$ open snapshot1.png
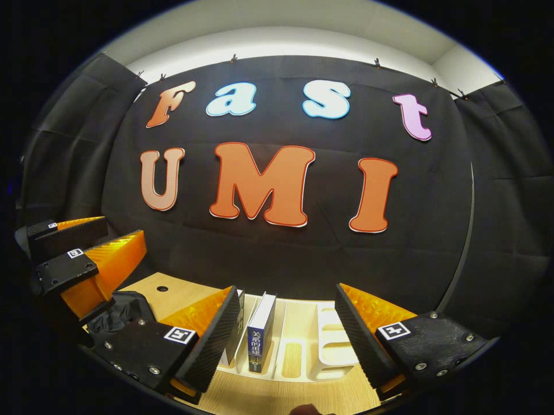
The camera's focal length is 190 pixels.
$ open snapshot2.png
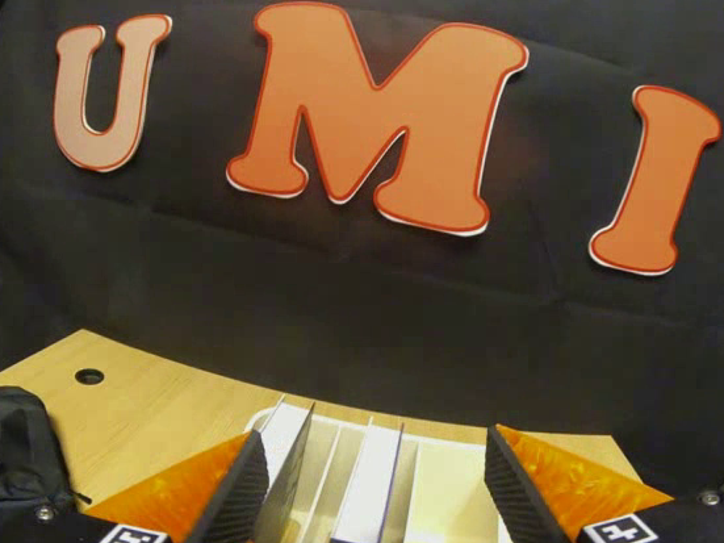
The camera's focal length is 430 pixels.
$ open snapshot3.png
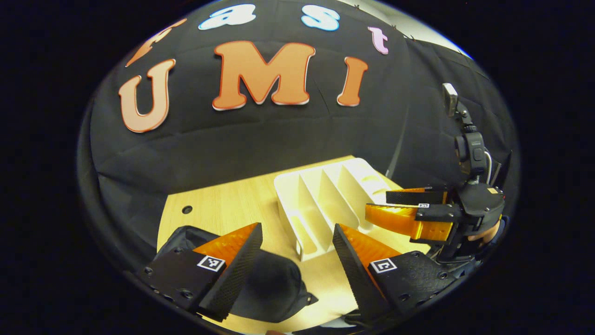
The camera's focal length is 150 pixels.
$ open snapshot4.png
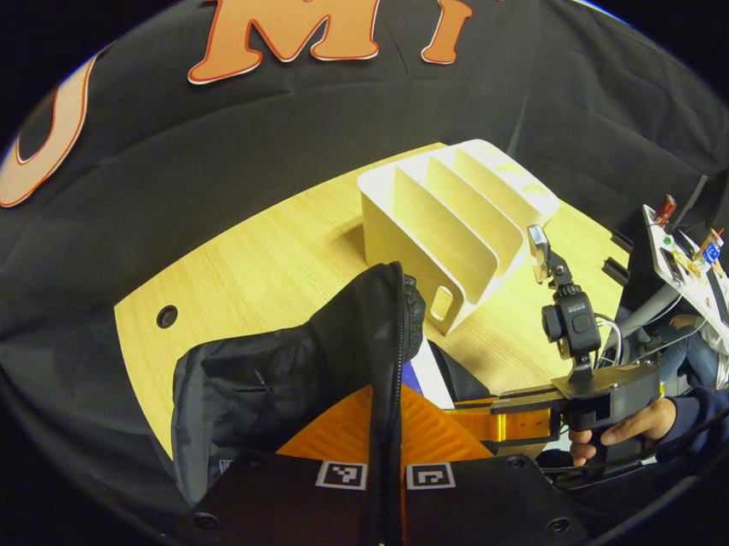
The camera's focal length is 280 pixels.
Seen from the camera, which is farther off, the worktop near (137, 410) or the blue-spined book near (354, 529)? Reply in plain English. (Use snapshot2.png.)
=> Given the worktop near (137, 410) and the blue-spined book near (354, 529), the farther one from the lens is the worktop.
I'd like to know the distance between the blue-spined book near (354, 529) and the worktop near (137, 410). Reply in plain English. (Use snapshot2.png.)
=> The distance separating the blue-spined book near (354, 529) and the worktop near (137, 410) is roughly 50.4 cm.
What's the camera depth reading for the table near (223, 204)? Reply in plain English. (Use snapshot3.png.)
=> The scene depth at the table near (223, 204) is 54.5 cm.
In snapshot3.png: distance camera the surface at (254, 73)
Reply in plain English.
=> The surface at (254, 73) has a depth from the camera of 38.4 cm.
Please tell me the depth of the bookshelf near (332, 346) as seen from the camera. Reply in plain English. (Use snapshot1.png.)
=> In camera coordinates, the bookshelf near (332, 346) has a depth of 25.4 cm.
